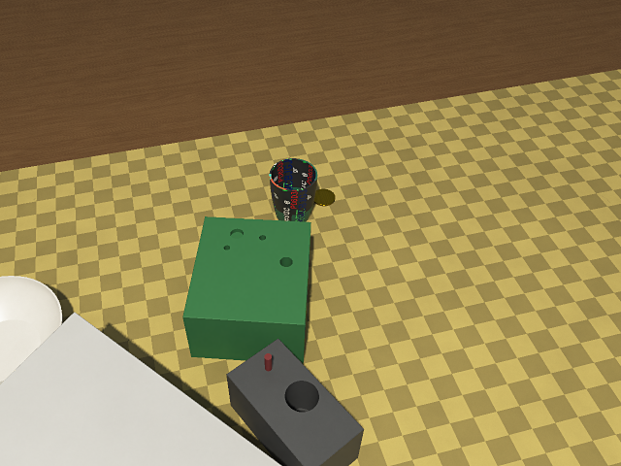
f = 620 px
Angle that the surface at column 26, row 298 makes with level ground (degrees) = 46
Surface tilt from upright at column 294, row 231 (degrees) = 90
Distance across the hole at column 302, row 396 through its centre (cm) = 2.5
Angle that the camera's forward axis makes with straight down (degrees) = 42
